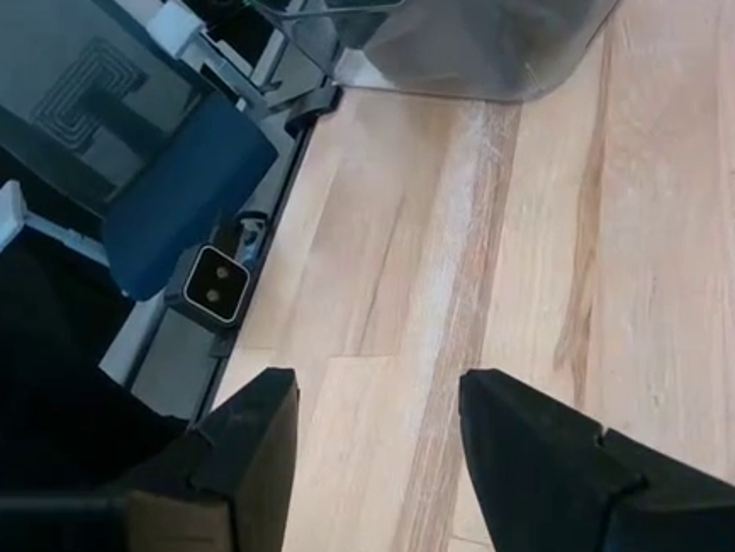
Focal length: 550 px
how far is it pixel 511,461 to pixel 219,325
A: 31.6 centimeters
B: 81.6 centimeters
C: 50.8 centimeters
D: 19.6 centimeters
A
how far is it pixel 224,512 to pixel 155,157
A: 179.7 centimeters
B: 93.8 centimeters
A
how far is it pixel 423,179 to pixel 623,379
A: 39.5 centimeters
B: 18.0 centimeters
B
Compared with pixel 224,512, is pixel 219,325 closer to the camera?
A: No
B: Yes
A
How much further from the camera does pixel 155,157 appear to be than pixel 623,379?
A: 224.1 centimeters
B: 146.2 centimeters
B
